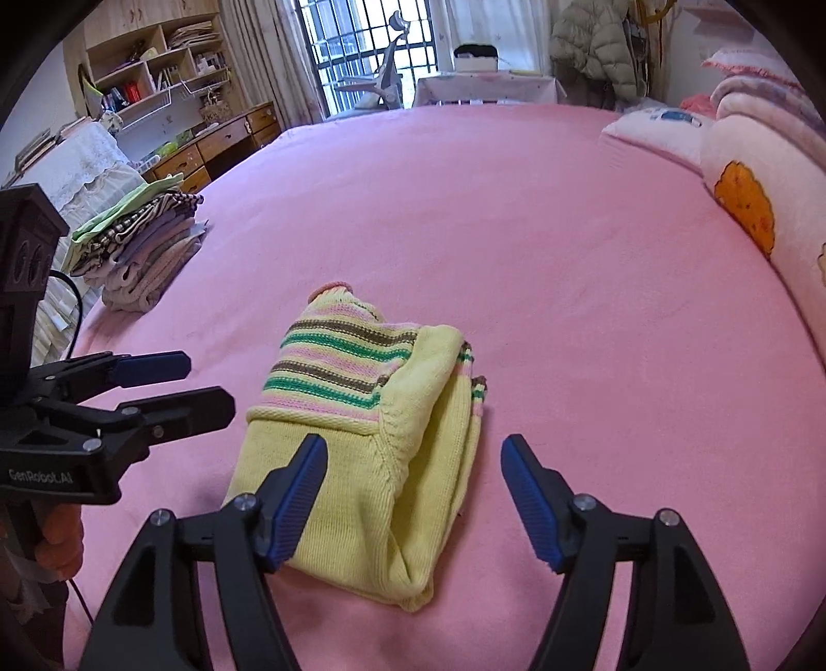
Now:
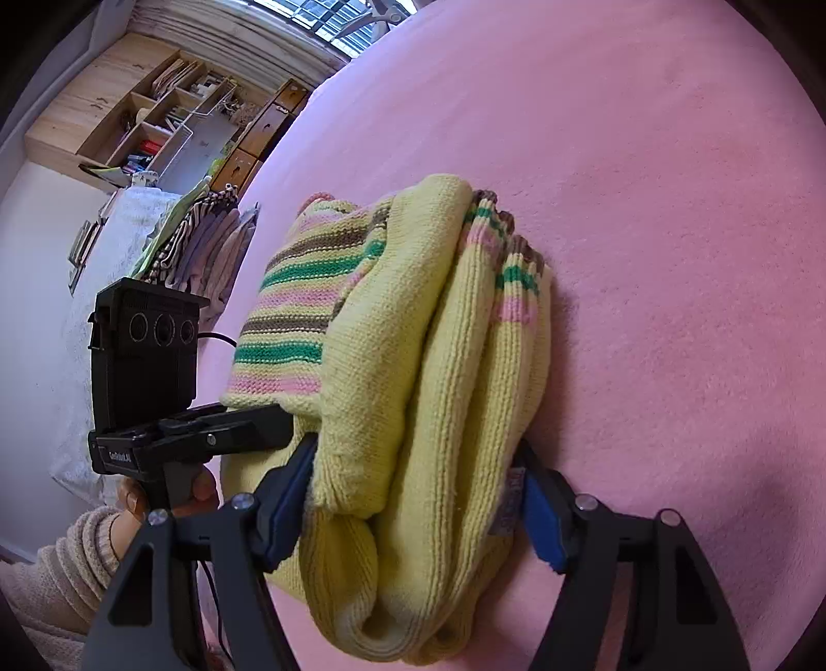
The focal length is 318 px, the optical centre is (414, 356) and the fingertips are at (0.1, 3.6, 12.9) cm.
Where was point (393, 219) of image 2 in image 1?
[418, 341]
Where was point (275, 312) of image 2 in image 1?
[312, 363]
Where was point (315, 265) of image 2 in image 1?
[348, 343]
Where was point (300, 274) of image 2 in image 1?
[334, 344]
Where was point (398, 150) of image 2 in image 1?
[387, 267]
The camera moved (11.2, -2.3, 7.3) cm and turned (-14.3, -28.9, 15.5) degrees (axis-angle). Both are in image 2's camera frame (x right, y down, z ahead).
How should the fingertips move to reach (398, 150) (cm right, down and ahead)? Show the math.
Match in image 1: (387, 267)
Lens distortion: noticeable, but triangulation still works here
With the camera's turn undone = (387, 267) rotated by (14.3, 28.9, -15.5) degrees = (520, 150)
Shift in x = 520 - 398 = 122 px
Pixels from centre = 520 - 414 = 106 px
Depth = (focal length · move right - pixels from centre · move ahead) / shift = (318 · 11.2 - 106 · 7.3) / 122 = (3561.6 - 773.8) / 122 = 2787.8 / 122 = 22.9 cm
Right of the camera ≈ -1.3 cm
Down from the camera ≈ -17.5 cm
From the fingertips = (right, down, depth) - fingertips = (-1.3, -17.5, 22.9) - (0.1, 3.6, 12.9) = (-1.4, -21.1, 10.0) cm
Between the fingers? no
